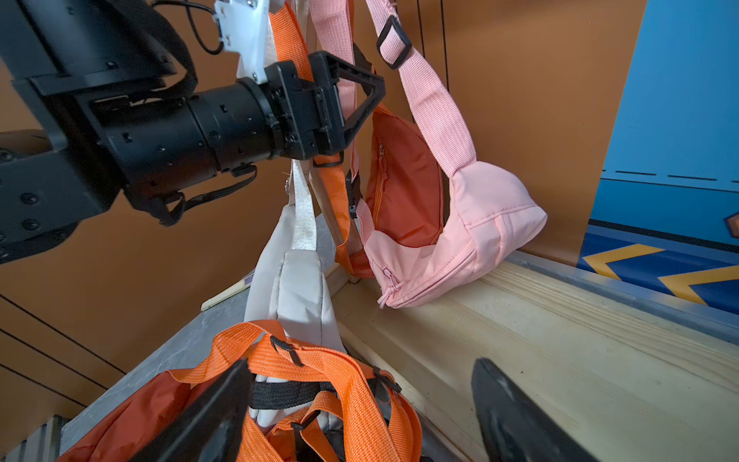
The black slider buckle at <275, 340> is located 0.185 m from the end effector's fingertips.
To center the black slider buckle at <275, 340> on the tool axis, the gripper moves 0.085 m to the left and 0.117 m down.
